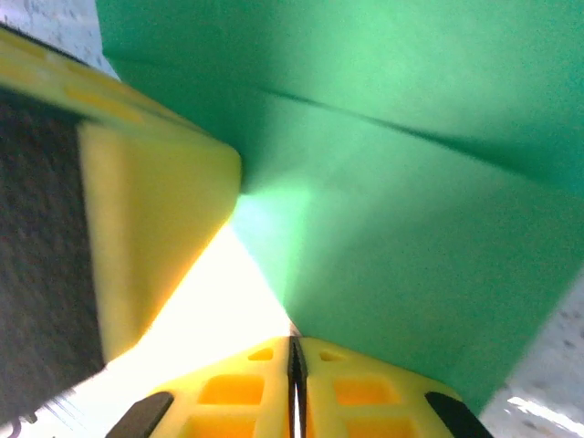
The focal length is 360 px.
Measured from the camera, the farther of the spot at pixel 548,40 and the spot at pixel 167,324 is the spot at pixel 167,324.
Of the two, the spot at pixel 526,203 and the spot at pixel 418,349, the farther is the spot at pixel 418,349.
The camera is separated from the spot at pixel 233,50 by 6.4 centimeters.
